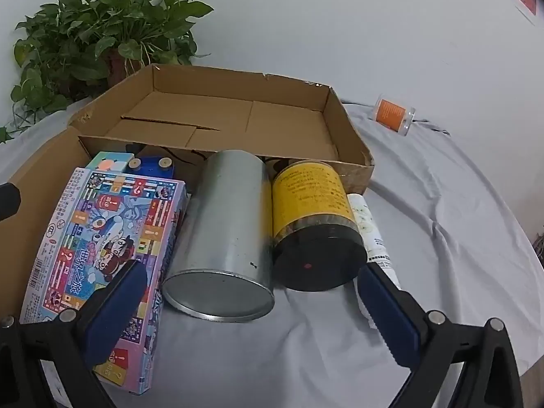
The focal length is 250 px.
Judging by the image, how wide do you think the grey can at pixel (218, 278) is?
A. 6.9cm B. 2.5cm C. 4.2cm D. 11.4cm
A. 6.9cm
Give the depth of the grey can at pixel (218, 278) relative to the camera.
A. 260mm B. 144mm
B. 144mm
